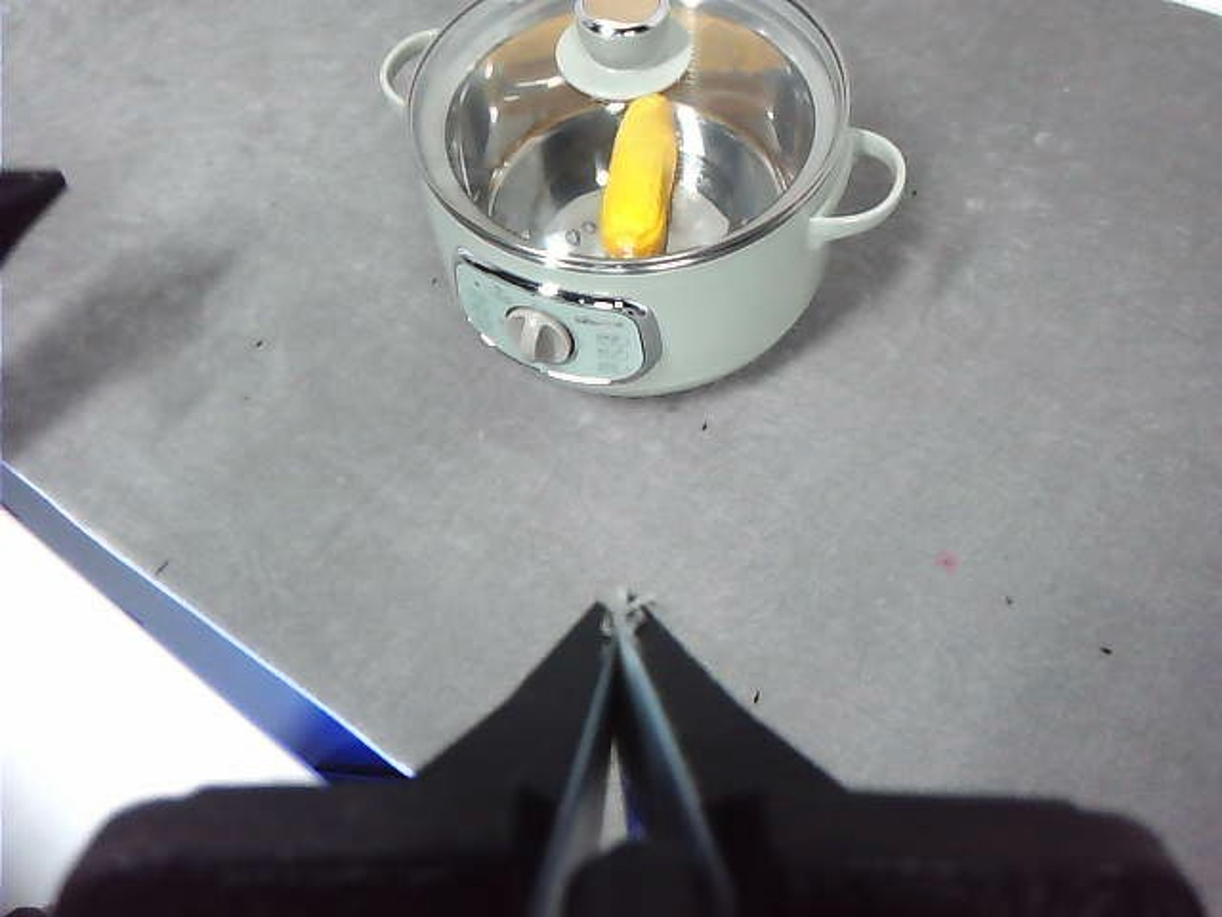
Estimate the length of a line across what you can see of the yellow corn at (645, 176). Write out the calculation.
Actual span ≈ 3.7 cm
Edges: (610, 172), (672, 180)
Apparent span = sqrt((672 - 610)^2 + (180 - 172)^2) = 63 px
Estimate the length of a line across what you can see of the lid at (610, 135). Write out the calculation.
Actual span ≈ 23.4 cm
Edges: (413, 135), (844, 135)
Apparent span = 844 - 413 = 431 px
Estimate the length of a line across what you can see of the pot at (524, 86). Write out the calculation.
Actual span ≈ 23.3 cm
Edges: (440, 246), (848, 100)
Apparent span = sqrt((848 - 440)^2 + (246 - 100)^2) = 433 px
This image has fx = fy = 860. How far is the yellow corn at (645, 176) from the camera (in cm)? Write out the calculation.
Depth = focal length * actual span / apparent span = 860 * 3.7 / 63 = 50.5 cm
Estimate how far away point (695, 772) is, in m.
0.082
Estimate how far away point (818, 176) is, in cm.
43.9
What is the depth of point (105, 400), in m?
0.559
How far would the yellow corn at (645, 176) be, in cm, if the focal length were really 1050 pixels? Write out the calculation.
Depth = focal length * actual span / apparent span = 1050 * 3.7 / 63 = 61.7 cm
